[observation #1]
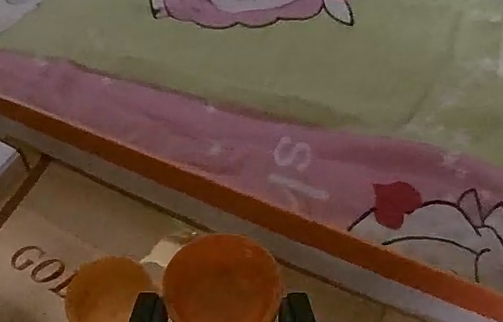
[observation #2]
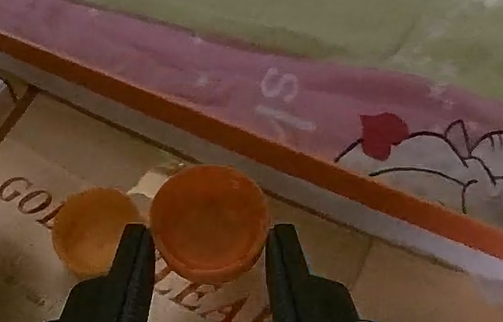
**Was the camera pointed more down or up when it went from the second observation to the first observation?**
up

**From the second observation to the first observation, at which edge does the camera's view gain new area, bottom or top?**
top

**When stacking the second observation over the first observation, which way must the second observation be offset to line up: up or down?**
down

